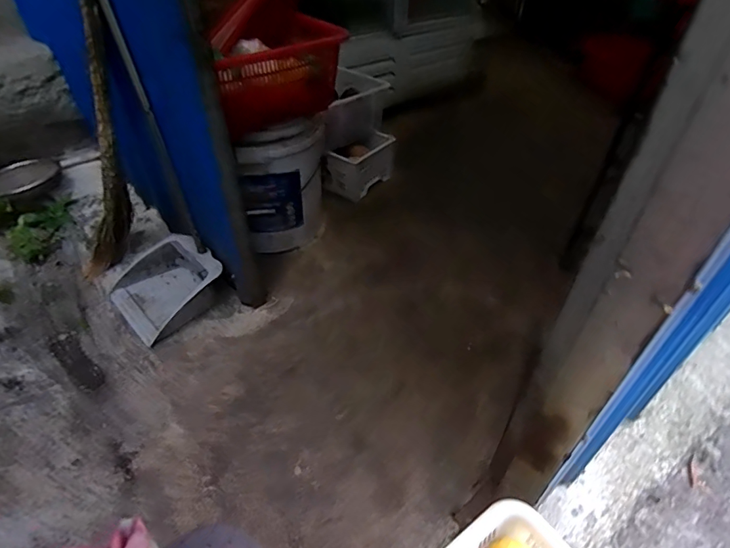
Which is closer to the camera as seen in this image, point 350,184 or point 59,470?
point 59,470

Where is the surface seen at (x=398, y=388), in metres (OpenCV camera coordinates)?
(0.080, 0.267, 0.978)

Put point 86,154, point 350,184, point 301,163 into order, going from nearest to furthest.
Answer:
1. point 301,163
2. point 350,184
3. point 86,154

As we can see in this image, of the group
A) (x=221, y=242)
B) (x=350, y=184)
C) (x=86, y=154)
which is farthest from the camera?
(x=86, y=154)

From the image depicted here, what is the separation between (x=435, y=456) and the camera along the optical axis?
0.877 metres

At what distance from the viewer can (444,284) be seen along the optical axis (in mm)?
1251

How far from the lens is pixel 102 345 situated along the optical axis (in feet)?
3.700

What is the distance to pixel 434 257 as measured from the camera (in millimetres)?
1289

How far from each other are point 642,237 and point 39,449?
3.760 feet

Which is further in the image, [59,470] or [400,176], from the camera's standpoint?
[400,176]

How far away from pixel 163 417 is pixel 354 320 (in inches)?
19.33

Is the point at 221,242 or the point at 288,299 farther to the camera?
the point at 288,299

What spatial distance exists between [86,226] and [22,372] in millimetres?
558

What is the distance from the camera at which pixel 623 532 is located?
781 millimetres

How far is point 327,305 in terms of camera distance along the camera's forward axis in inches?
46.38

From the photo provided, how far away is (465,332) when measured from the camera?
1121 mm

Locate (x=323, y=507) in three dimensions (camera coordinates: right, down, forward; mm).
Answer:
(-77, 445, 811)

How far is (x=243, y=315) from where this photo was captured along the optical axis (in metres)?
1.166

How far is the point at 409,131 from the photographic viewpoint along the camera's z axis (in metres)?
2.274

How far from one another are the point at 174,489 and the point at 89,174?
1273 millimetres

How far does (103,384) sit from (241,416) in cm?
37.7

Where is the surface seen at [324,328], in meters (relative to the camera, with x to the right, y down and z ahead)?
(-0.103, 0.144, 1.116)

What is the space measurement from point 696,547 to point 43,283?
1731mm
